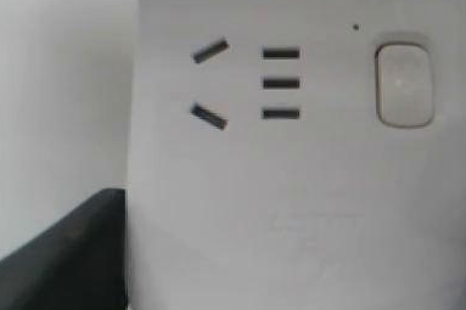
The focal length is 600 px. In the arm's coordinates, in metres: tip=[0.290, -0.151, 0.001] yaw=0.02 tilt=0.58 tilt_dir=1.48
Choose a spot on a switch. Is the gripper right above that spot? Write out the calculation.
Switch: at (405, 78)
Going straight down, the gripper lands at: (312, 254)
Error right in the image ≈ 0.015 m
Error up in the image ≈ 0.032 m
Image right, in the arm's axes = (cos(yaw), sin(yaw)) = (cos(0.02), sin(0.02)) = (1.000, 0.020)
Image up, in the arm's axes = (-sin(yaw), cos(yaw)) = (-0.020, 1.000)
Move = error right · image right + error up · image up = 0.015 · (1.000, 0.020) + 0.032 · (-0.020, 1.000) = (0.014, 0.032) m
Goal = tip + move = (0.290, -0.151) + (0.014, 0.032) = (0.304, -0.119) m
Length of the move = √(0.014² + 0.032²) = 0.035 m
Lined up (within 0.02 m)? 0.035 ≥ 0.02, so no
